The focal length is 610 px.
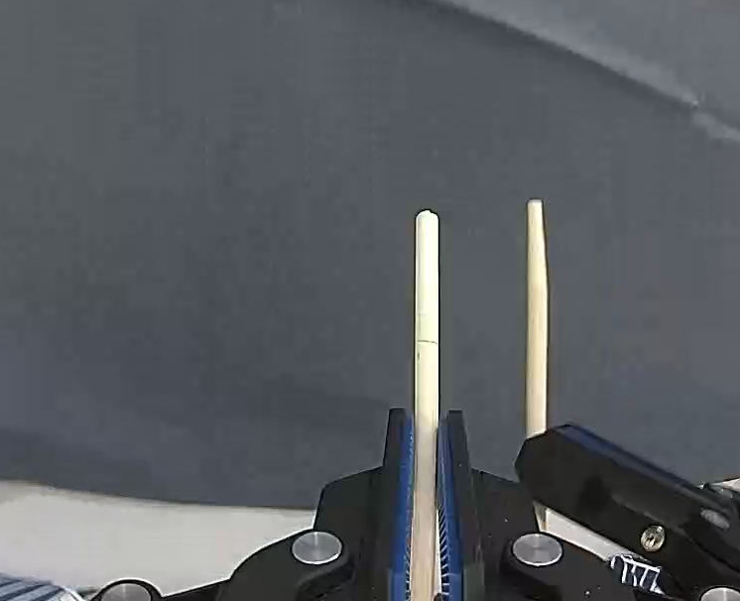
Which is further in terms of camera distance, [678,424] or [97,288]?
[678,424]

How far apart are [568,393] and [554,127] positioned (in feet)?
0.587

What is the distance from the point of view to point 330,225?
0.850 feet

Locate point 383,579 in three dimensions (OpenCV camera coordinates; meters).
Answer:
(0.001, 0.038, 0.077)

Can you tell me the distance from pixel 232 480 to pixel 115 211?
182 millimetres

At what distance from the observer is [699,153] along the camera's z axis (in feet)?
0.902

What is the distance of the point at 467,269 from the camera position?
11.33 inches

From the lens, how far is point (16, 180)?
217mm

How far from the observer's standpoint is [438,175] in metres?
0.255

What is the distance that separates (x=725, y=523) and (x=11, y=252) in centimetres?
27.2

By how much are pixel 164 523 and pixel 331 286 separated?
199 millimetres

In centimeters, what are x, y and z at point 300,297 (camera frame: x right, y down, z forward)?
(-3.2, -0.2, 27.8)

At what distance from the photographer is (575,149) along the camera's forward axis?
260mm

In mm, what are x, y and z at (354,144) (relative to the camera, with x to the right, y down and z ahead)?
(-7, -62, 239)

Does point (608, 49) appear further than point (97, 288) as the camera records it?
No

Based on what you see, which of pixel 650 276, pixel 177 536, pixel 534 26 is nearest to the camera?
pixel 534 26

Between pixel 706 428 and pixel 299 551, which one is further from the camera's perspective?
pixel 706 428

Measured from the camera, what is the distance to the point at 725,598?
6.2 cm

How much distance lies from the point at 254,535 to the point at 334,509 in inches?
12.24

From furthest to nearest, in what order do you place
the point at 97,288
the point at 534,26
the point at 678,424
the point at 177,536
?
the point at 678,424 > the point at 177,536 > the point at 97,288 > the point at 534,26

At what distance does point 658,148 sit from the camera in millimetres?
269

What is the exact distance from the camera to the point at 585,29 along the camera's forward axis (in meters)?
0.227

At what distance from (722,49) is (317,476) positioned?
1.075 ft
